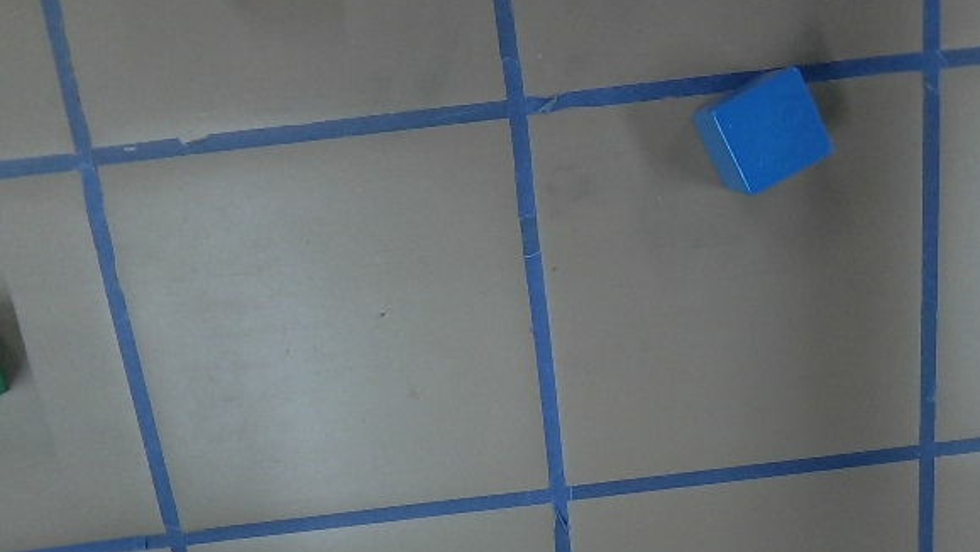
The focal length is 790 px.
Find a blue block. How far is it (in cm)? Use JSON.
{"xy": [765, 132], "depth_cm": 40.2}
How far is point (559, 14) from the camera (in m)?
0.433
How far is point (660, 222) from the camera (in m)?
0.463
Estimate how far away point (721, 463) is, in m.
0.503
